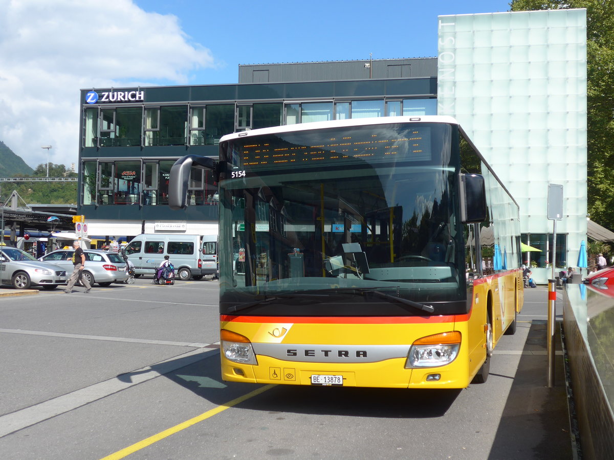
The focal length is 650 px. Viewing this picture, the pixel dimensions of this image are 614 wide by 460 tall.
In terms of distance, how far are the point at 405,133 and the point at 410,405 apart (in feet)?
9.01

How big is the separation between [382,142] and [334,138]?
0.47 metres

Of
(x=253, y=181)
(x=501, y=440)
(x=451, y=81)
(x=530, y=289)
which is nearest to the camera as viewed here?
(x=501, y=440)

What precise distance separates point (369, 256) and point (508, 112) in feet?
123

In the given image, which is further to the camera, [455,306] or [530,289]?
[530,289]

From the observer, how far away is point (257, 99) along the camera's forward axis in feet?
145

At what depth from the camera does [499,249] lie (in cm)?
970

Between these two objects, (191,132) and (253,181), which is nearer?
(253,181)

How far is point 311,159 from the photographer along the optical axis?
247 inches

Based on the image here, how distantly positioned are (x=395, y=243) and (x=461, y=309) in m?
0.82

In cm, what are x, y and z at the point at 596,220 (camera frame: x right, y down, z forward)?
(1943, -67, 4378)

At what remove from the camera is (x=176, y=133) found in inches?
1797

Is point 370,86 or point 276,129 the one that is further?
point 370,86

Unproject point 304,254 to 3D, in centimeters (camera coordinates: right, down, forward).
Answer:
(-3, 23, 611)

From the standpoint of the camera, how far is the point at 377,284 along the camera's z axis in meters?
5.77

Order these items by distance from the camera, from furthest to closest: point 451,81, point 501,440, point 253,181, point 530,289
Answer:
point 451,81 → point 530,289 → point 253,181 → point 501,440

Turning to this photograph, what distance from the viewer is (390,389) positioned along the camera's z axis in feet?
24.2

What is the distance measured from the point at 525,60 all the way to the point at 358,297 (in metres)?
38.6

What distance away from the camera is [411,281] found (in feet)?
18.7

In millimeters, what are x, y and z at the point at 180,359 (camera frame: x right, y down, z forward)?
(-1843, 1887, 9484)

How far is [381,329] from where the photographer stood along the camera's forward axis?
567 cm

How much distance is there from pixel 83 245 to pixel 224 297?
2634cm

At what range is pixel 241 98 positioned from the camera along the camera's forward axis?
4444 cm
